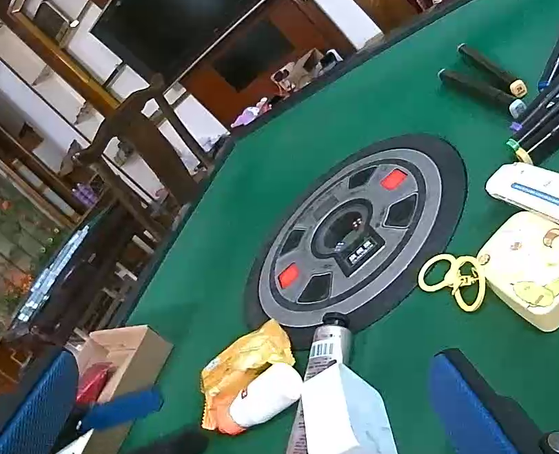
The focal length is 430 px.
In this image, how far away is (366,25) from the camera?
7.009 feet

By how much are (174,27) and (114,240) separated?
4.338 ft

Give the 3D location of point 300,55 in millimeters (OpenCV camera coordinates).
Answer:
(131, -1006, 2347)

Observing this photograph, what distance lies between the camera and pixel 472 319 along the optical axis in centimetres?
20.9

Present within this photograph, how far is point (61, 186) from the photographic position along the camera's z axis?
10.923ft

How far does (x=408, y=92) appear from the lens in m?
0.454

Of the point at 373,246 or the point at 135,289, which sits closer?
the point at 373,246

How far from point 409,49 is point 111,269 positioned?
1.733m

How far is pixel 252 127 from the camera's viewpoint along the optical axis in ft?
2.803

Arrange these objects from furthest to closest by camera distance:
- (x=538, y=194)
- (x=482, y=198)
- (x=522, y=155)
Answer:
(x=482, y=198), (x=522, y=155), (x=538, y=194)

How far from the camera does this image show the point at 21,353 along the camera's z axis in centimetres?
248.5

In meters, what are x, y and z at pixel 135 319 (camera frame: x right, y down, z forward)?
(-0.211, 0.137, 0.590)

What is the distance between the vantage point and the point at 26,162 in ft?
10.468

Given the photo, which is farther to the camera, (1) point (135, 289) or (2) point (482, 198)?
(1) point (135, 289)

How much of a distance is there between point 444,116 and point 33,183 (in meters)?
3.638

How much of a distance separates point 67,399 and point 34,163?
12.456 feet

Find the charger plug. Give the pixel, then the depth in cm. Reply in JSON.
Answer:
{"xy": [348, 427], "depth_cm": 16.5}

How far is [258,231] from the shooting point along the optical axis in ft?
1.604
